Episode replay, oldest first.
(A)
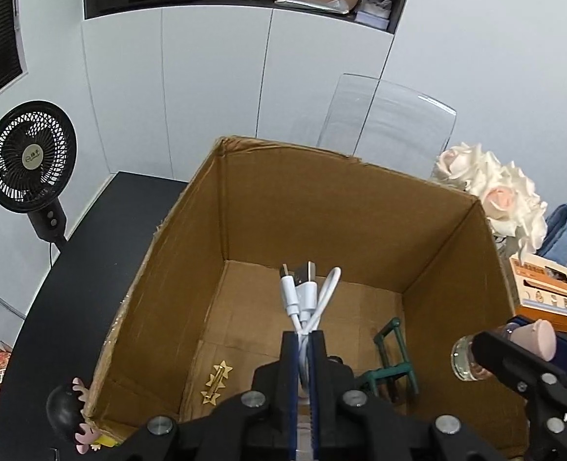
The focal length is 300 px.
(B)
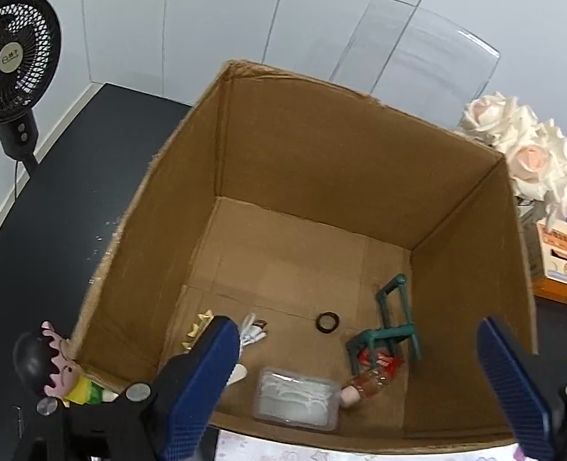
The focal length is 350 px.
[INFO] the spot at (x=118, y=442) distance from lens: 6.5 cm.
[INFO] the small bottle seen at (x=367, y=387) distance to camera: 34.6 cm.
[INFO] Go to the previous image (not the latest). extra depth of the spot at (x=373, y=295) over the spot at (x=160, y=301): 19.6 cm.
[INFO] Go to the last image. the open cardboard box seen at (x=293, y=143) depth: 36.0 cm.
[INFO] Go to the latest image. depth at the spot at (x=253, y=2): 101.5 cm.
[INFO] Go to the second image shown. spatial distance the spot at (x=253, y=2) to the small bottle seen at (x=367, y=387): 116.7 cm.
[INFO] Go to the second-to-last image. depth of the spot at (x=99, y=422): 11.9 cm.
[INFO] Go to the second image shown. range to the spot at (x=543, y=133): 36.4 cm.
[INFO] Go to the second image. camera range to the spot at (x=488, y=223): 30.4 cm.
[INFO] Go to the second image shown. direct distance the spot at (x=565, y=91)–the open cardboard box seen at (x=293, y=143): 124.1 cm.
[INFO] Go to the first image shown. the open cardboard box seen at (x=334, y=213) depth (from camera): 34.0 cm.
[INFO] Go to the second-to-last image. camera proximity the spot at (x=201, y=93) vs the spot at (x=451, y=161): The spot at (x=451, y=161).
